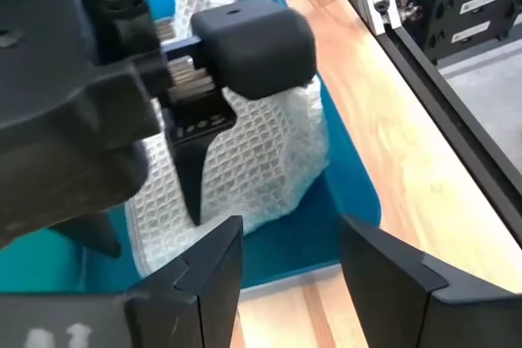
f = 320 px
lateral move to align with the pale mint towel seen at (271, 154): 0.3 cm to the left.
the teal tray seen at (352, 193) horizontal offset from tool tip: 3.9 cm to the right.
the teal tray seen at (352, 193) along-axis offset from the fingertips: 5.9 cm.
